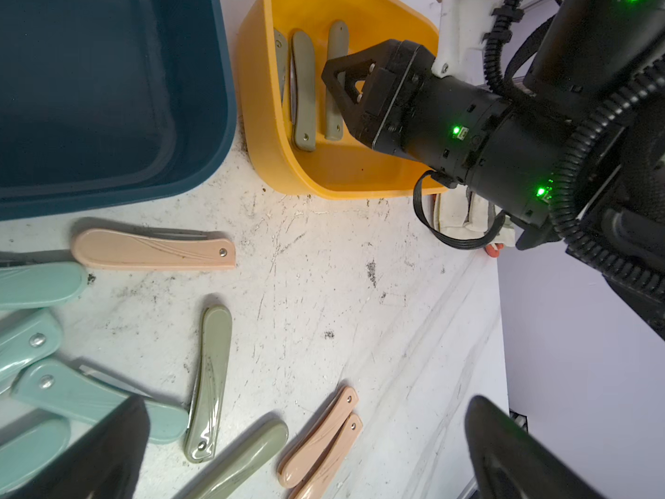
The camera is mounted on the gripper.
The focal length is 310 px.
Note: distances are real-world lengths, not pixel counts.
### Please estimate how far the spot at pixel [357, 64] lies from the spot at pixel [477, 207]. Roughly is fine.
328 millimeters

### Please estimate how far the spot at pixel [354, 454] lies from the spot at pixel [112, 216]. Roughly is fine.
302 millimeters

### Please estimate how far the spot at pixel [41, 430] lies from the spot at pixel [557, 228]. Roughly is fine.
289 millimeters

